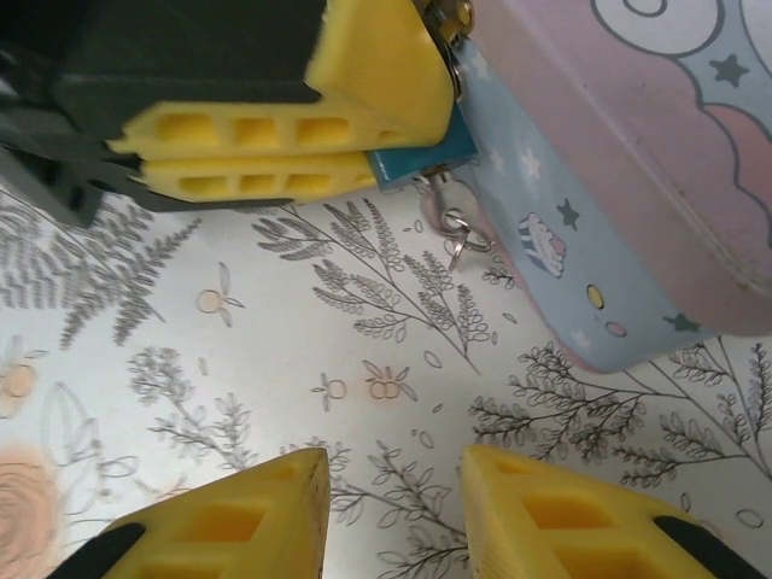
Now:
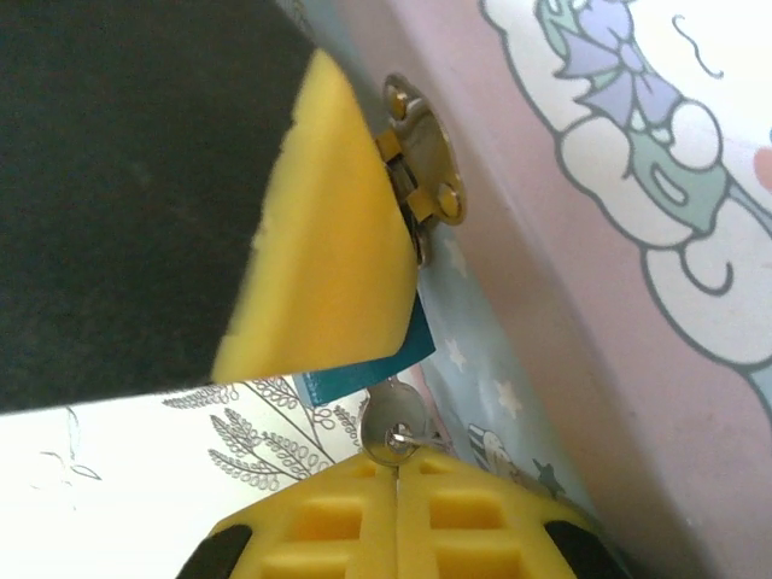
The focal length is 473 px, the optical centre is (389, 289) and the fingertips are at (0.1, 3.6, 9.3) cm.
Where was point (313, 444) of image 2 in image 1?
[387, 282]
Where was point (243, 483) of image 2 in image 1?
[337, 309]
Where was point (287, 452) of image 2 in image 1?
[369, 288]
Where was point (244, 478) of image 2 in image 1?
[338, 306]
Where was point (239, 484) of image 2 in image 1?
[335, 310]
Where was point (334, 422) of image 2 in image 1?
[403, 267]
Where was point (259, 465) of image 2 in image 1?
[349, 297]
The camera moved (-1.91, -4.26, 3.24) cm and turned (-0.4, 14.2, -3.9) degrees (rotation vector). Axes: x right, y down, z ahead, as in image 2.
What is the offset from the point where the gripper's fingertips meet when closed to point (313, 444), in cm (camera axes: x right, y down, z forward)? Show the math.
Match in image 1: (387, 282)
Lens distortion: small
Without the rotation = (387, 282) rotated by (0.4, -14.2, 3.9) degrees = (268, 274)
Parallax in y = 274 − 444 = -170 px
Pixels from centre = 274 − 289 = -15 px
Depth = (focal length × move down − pixels from centre × move ahead) / parallax = (473 × (-4.26) − (-15) × 3.24) / (-170) = (-2014.98 − (-48.6)) / (-170) = -1966.38 / (-170) = 11.6 cm
Right of the camera = (x − centre x) × depth / focal length = (313 − 389) × 11.6 / 473 = -1.9 cm
Down from the camera = (y − centre y) × depth / focal length = (444 − 289) × 11.6 / 473 = 3.8 cm
From the fingertips = (right, down, depth) − fingertips = (-1.9, 3.8, 11.6) − (0.1, 3.6, 9.3) = (-2.0, 0.2, 2.3) cm
Between the fingers? no
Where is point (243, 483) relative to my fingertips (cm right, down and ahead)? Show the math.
Match in image 1: (337, 309)
Lens distortion: small
Without the rotation = (337, 309) rotated by (0.4, -14.2, 3.9) degrees = (211, 299)
Parallax in y = 299 − 483 = -184 px
Pixels from centre = 299 − 289 = 10 px
Depth = (focal length × move down − pixels from centre × move ahead) / parallax = (473 × (-4.26) − 10 × 3.24) / (-184) = (-2014.98 − 32.4) / (-184) = -2047.38 / (-184) = 11.1 cm
Right of the camera = (x − centre x) × depth / focal length = (243 − 389) × 11.1 / 473 = -3.4 cm
Down from the camera = (y − centre y) × depth / focal length = (483 − 289) × 11.1 / 473 = 4.6 cm
From the fingertips = (right, down, depth) − fingertips = (-3.4, 4.6, 11.1) − (0.1, 3.6, 9.3) = (-3.5, 1.0, 1.8) cm
Between the fingers? maybe
